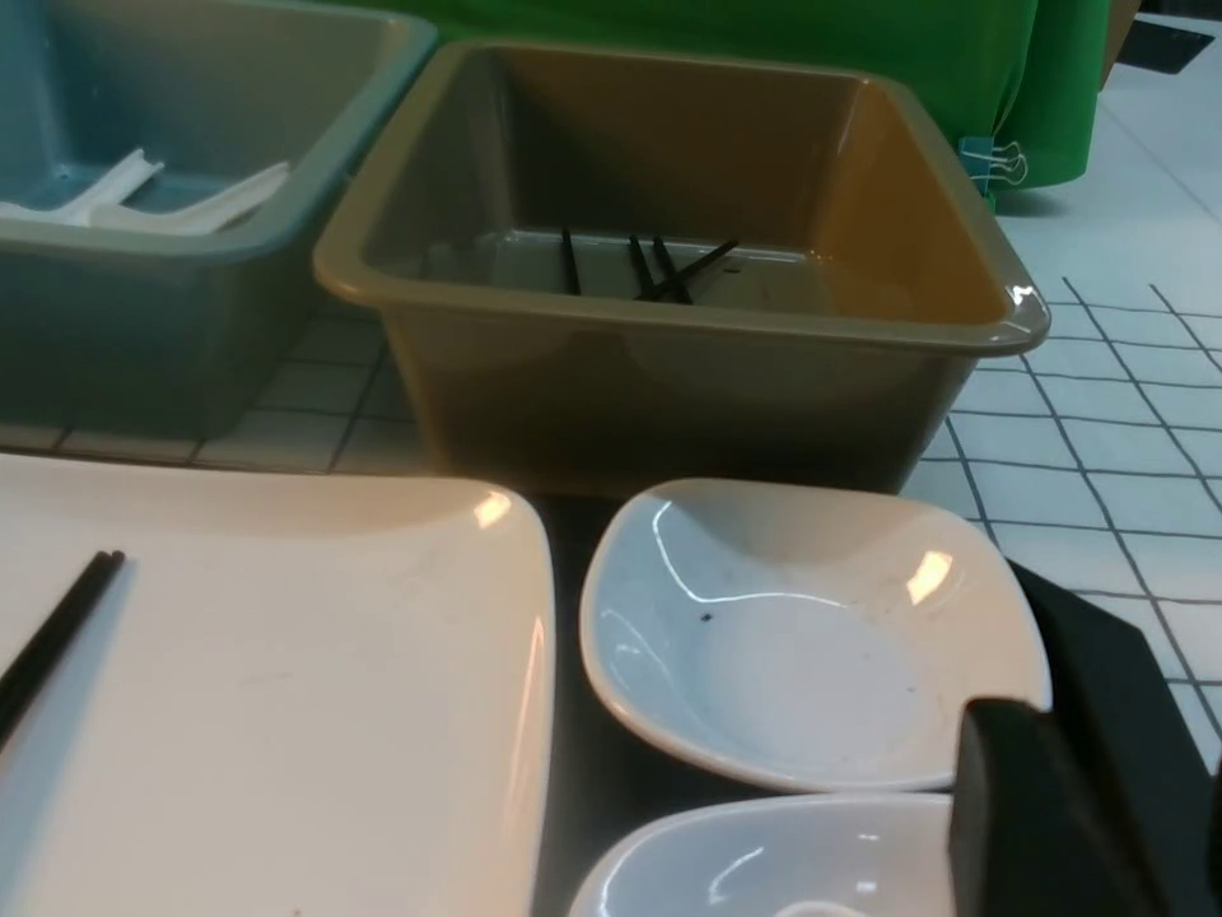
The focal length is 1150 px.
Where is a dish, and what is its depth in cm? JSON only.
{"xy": [802, 613], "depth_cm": 37.4}
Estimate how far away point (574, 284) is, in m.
0.562
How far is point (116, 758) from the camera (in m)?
0.299
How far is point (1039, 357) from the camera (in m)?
0.561
